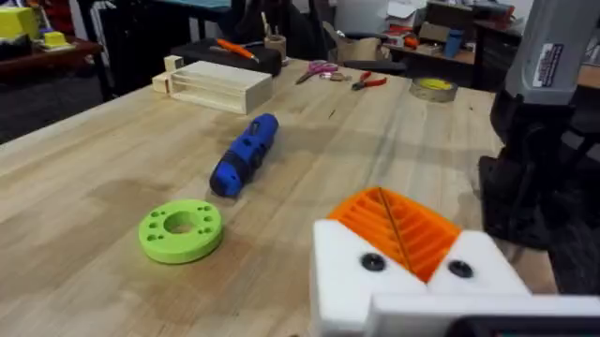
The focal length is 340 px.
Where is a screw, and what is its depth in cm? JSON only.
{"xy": [371, 260], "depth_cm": 11.1}
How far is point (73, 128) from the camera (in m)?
0.59
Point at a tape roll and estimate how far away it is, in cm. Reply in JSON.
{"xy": [432, 89], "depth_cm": 78.4}
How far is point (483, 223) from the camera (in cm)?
43.4
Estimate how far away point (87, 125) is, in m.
0.60
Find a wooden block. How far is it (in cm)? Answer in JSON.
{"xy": [226, 88], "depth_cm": 67.3}
